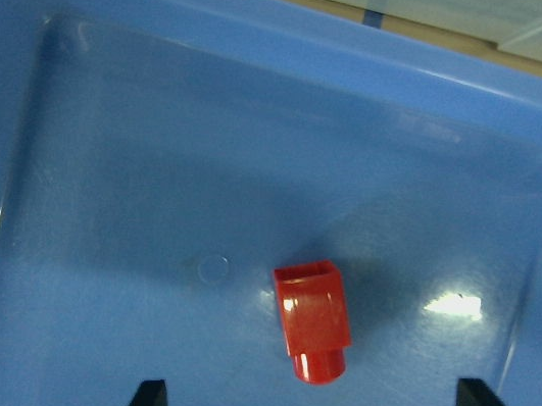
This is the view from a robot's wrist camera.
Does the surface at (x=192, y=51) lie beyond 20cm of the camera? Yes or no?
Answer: Yes.
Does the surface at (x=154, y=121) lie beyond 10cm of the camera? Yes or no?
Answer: Yes.
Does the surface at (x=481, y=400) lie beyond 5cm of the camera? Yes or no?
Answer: Yes.
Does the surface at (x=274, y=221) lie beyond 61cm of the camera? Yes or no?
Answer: No.
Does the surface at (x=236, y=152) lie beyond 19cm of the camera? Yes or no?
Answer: Yes.
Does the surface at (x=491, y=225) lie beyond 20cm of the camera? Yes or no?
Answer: Yes.
